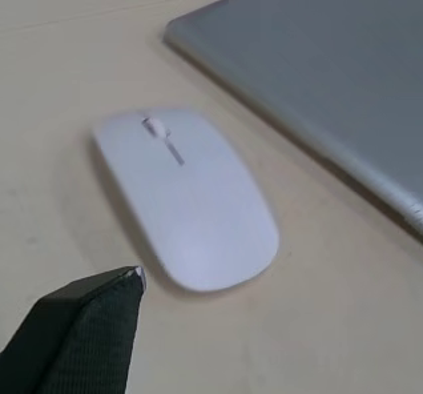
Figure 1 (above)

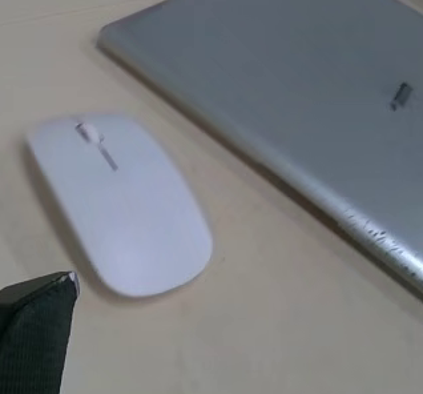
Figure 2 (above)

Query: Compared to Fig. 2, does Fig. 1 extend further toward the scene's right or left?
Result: left
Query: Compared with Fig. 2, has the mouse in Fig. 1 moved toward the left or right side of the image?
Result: right
